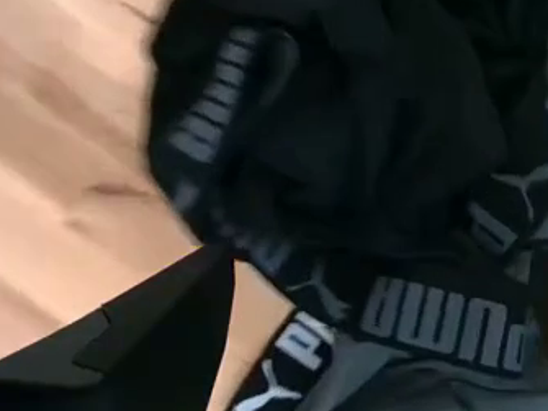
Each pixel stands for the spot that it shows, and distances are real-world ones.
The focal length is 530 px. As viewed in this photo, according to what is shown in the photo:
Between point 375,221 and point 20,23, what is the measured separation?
0.195 meters

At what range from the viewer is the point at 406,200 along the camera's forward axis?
8.72 inches

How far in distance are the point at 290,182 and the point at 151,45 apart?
92mm

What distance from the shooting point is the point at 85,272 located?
0.285 m

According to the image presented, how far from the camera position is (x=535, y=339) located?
219 mm

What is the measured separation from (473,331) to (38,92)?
23.4 cm

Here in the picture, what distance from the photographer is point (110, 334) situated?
7.0cm

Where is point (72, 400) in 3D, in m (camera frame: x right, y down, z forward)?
(-0.019, 0.019, 0.055)

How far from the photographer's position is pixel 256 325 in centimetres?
27.6

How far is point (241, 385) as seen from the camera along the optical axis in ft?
0.917

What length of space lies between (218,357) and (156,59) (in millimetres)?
176

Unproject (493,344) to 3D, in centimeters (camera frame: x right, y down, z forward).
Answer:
(9.5, 6.0, 22.2)

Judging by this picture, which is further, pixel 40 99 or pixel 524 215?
pixel 40 99

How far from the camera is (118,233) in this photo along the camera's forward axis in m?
0.279

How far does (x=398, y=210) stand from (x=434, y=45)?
2.80 inches

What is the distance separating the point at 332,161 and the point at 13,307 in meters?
0.190

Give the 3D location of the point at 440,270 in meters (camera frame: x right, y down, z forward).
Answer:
(0.074, 0.029, 0.230)

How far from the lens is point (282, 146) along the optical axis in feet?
0.716

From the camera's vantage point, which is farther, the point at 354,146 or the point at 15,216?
the point at 15,216

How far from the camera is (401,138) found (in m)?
0.215
